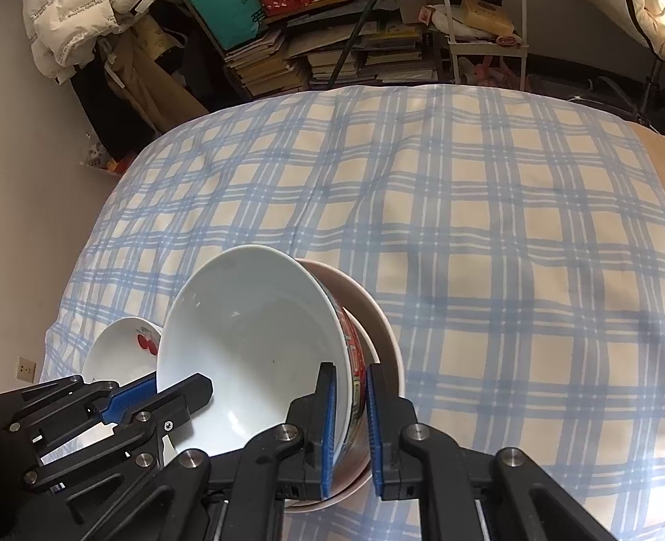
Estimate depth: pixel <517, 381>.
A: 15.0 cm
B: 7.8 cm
A: 15.0 cm
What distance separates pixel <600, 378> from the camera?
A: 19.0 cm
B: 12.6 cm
B: 12.6 cm
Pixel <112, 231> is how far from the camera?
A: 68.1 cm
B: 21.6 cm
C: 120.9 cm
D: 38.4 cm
D: 38.4 cm
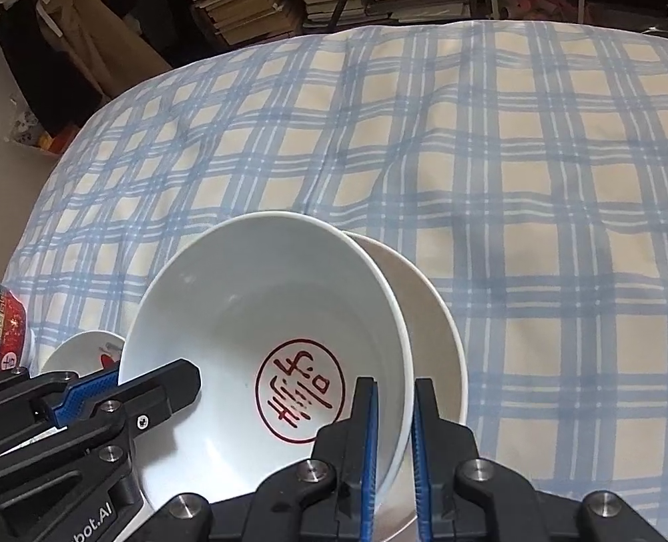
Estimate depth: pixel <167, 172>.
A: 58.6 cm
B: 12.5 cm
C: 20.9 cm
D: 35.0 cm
D: 35.0 cm
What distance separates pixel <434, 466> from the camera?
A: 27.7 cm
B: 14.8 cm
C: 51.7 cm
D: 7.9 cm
D: 7.9 cm
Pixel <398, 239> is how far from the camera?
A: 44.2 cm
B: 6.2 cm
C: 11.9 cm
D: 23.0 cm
D: 23.0 cm
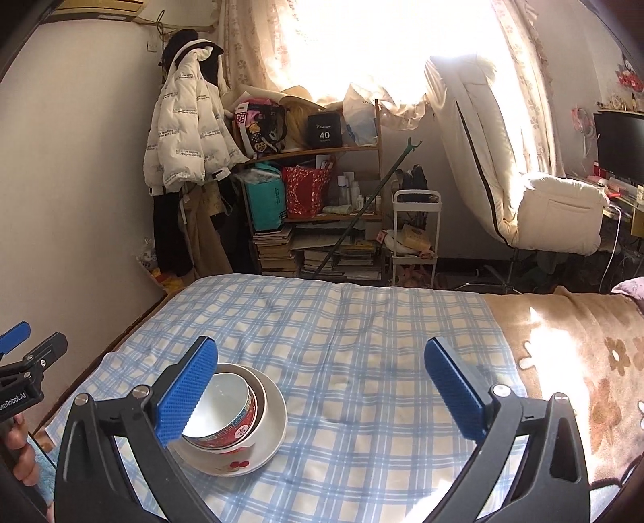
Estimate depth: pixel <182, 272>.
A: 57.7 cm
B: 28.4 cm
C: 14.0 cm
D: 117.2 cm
D: 117.2 cm
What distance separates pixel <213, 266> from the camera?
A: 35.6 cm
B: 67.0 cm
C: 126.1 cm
C: 126.1 cm
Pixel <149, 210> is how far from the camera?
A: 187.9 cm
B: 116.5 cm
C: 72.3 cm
B: 116.5 cm
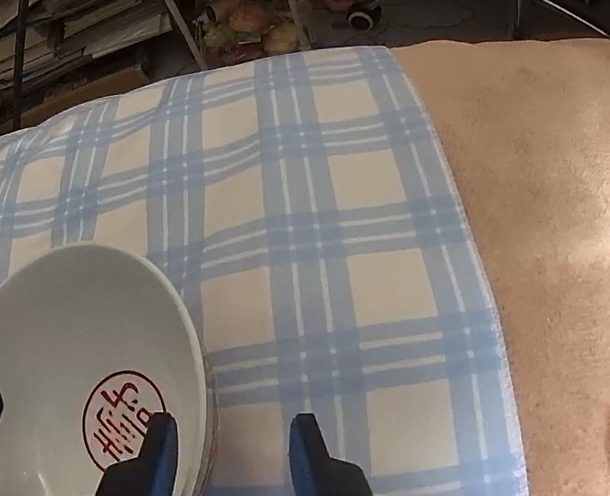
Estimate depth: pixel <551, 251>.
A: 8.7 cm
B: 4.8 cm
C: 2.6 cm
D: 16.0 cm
D: 16.0 cm
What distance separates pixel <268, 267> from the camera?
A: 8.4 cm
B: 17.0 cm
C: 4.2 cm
B: 17.0 cm
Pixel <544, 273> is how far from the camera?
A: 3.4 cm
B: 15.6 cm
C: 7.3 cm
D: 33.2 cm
B: 15.6 cm
